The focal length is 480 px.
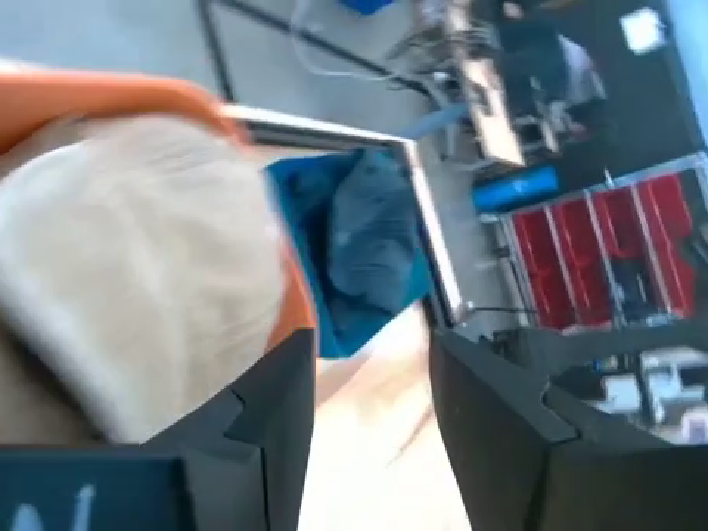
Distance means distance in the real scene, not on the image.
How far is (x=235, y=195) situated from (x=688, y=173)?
15.033 feet

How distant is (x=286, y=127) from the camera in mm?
530

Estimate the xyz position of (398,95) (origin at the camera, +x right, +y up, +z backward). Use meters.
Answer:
(0.326, 1.252, -3.537)

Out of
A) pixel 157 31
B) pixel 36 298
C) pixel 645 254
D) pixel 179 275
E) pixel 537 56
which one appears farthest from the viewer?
pixel 645 254

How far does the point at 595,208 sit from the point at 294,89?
2.976 metres

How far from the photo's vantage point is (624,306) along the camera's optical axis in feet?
13.543

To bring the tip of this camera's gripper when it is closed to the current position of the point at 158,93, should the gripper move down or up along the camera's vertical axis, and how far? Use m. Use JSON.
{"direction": "up", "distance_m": 0.110}

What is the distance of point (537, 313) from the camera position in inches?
173.05

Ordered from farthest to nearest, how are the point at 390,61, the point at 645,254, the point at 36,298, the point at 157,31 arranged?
the point at 645,254 > the point at 390,61 > the point at 157,31 > the point at 36,298

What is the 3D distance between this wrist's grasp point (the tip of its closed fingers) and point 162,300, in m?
0.098

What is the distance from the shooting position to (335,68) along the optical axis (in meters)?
2.744

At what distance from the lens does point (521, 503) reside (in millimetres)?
66

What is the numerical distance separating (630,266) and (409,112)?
225.8cm

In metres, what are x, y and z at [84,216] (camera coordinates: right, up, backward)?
(-0.091, 0.017, -0.156)

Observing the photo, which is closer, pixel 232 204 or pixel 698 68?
pixel 232 204

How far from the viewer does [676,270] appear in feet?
12.984

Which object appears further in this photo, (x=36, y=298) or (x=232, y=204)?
(x=232, y=204)

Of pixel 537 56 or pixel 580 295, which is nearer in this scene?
pixel 537 56

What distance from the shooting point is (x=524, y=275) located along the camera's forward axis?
4.392 m

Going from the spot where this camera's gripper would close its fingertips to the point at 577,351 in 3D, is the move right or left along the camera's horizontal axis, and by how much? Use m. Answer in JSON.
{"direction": "right", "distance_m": 0.312}

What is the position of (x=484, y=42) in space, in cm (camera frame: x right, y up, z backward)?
(51.7, 88.9, -192.6)

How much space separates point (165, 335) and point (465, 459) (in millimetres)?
124

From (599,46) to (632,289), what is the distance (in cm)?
202.9

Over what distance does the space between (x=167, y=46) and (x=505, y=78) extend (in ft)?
5.434

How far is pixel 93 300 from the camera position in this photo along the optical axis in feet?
0.498

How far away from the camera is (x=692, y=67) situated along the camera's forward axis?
3.954 m

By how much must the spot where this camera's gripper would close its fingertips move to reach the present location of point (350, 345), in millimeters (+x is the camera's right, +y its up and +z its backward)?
(-9, -55, -339)
